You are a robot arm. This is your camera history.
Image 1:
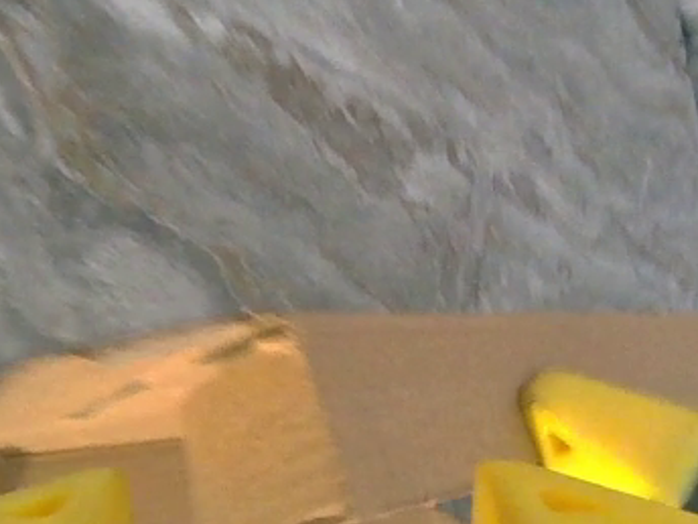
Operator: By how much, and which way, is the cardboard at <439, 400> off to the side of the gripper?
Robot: Right by 28 mm.
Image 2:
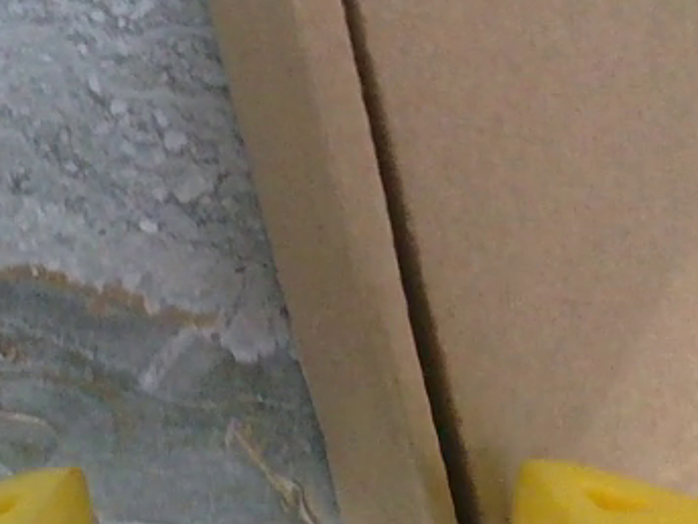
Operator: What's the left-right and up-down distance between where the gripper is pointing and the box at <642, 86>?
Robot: Right by 41 mm and up by 44 mm.
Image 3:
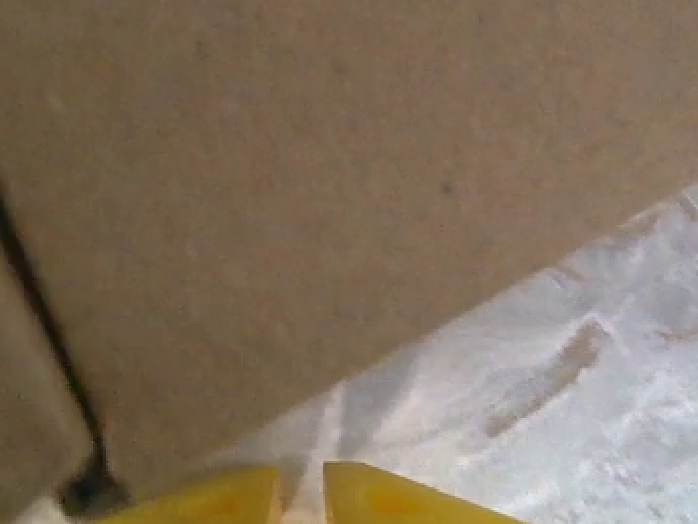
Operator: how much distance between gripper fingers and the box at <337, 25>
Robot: 56 mm.
